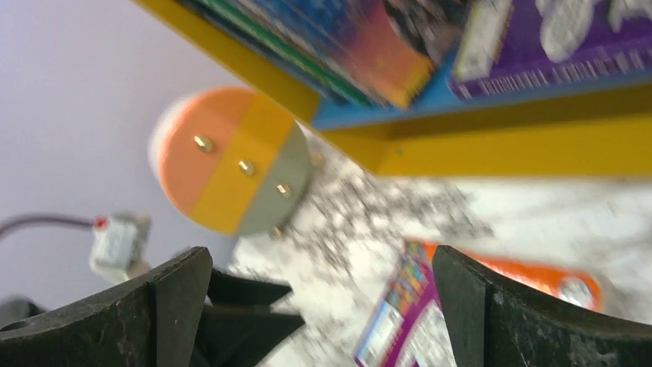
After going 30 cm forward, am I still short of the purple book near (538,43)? No
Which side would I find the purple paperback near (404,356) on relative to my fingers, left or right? Right
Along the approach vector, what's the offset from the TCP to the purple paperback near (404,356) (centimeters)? 3.0 cm
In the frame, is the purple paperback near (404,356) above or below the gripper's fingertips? Below
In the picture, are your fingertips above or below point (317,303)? Above
